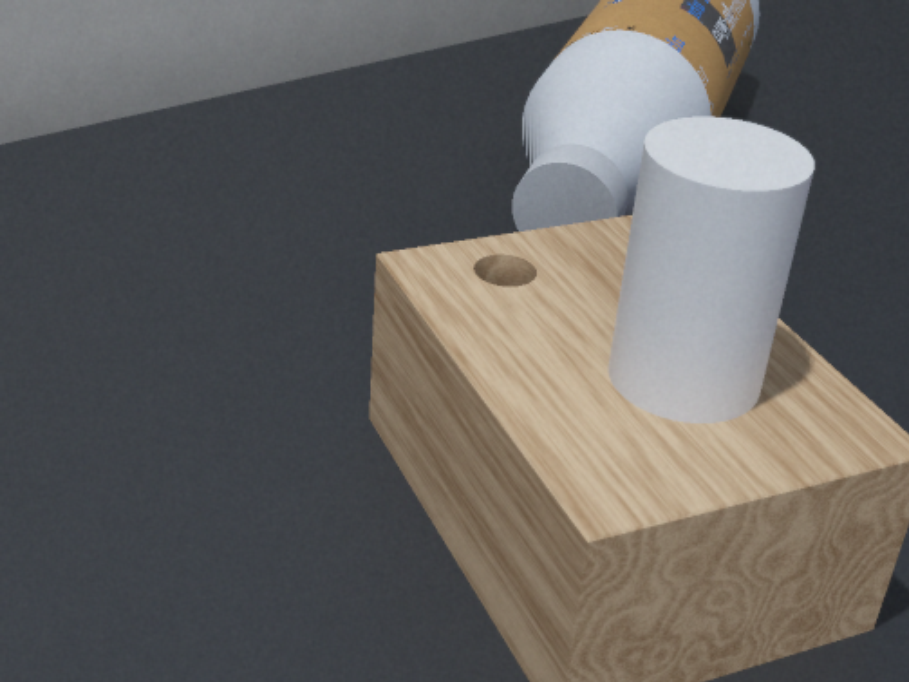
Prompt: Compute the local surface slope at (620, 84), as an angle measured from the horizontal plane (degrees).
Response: 24

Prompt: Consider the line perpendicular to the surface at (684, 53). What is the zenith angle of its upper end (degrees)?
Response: 34

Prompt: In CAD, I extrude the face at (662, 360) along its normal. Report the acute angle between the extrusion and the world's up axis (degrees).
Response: 90

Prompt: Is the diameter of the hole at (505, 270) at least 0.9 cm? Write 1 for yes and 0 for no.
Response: 1

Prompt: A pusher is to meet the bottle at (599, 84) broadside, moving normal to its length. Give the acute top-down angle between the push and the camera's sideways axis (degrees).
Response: 16

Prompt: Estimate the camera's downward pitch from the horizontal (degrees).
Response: 33

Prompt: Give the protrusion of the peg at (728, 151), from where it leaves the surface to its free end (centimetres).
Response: 5.0

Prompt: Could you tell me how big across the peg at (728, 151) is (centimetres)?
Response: 3.1

